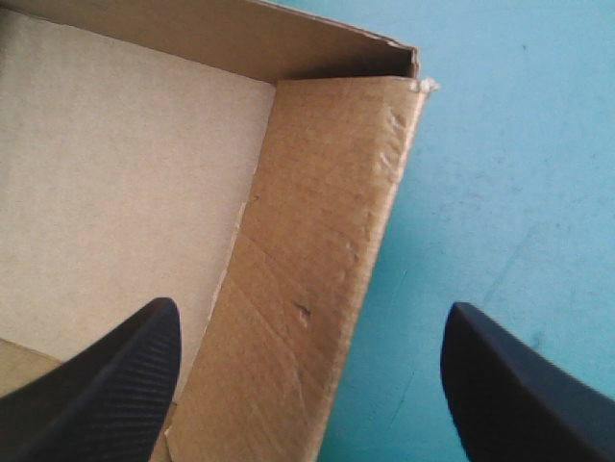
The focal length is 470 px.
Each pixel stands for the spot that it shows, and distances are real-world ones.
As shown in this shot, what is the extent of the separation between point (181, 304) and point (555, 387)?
8.03 inches

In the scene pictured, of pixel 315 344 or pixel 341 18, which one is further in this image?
pixel 341 18

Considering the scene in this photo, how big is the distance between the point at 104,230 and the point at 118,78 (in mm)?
81

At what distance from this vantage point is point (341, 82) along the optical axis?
0.540 feet

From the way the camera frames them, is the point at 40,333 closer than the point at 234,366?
No

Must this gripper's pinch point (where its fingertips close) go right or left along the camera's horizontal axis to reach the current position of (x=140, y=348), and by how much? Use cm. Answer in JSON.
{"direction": "left", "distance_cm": 3.5}

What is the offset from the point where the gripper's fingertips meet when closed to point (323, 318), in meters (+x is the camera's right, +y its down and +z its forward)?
(0.004, 0.000, 0.016)

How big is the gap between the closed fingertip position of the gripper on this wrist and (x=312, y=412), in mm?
26

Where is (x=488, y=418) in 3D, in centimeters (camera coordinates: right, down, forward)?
(3.6, 4.2, 9.6)

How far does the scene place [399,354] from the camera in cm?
24.1

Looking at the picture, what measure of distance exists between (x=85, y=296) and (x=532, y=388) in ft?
0.78

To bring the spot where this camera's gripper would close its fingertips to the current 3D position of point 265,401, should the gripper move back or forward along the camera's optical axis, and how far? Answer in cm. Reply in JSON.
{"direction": "forward", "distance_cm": 3.4}

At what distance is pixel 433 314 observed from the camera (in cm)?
23.8

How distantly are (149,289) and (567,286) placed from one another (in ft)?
0.69

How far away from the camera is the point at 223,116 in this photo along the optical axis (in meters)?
0.25

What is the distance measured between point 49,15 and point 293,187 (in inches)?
6.50

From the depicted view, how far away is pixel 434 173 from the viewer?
9.27 inches

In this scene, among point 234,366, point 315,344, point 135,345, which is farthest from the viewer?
point 234,366

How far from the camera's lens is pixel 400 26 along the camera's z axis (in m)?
0.23

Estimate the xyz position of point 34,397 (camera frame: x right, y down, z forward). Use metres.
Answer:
(-0.042, 0.029, 0.074)

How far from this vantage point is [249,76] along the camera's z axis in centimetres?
23.8

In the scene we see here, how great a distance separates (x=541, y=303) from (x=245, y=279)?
144 millimetres

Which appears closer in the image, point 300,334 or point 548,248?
point 300,334

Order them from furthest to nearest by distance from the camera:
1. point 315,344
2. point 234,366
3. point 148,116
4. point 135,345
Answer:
point 148,116, point 234,366, point 315,344, point 135,345

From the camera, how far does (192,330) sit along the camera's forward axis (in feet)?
0.83

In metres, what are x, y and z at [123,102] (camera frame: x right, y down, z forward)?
(-0.096, -0.056, 0.251)

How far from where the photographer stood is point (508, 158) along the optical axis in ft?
0.76
